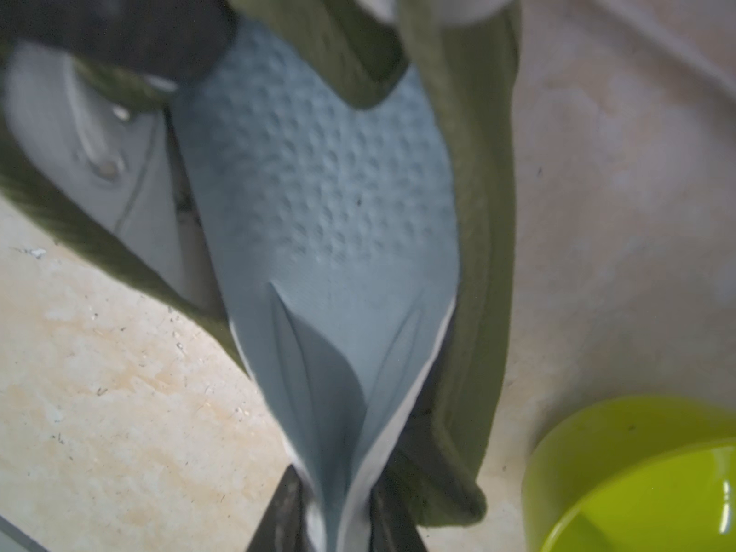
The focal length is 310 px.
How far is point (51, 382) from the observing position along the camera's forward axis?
0.163 metres

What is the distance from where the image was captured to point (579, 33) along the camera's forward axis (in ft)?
0.391

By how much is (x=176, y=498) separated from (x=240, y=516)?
42mm

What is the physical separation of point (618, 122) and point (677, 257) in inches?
2.18

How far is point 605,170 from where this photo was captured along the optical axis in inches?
5.08

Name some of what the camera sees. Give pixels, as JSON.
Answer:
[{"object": "insole", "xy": [321, 215]}]

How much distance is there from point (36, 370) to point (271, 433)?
0.146 metres

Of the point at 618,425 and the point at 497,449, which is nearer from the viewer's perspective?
the point at 618,425

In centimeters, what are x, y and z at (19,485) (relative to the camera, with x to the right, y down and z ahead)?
(-24.0, 13.4, 18.3)

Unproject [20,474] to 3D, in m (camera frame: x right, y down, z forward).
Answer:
(-0.235, 0.124, 0.181)

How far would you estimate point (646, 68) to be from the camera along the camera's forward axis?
4.77 inches

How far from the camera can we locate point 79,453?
0.174 metres

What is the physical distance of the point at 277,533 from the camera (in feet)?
0.203

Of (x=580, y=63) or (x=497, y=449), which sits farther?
(x=497, y=449)

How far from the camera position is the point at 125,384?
0.526 feet

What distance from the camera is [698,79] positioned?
122 millimetres

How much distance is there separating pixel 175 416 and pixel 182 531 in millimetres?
84

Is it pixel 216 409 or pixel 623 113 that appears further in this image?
pixel 216 409
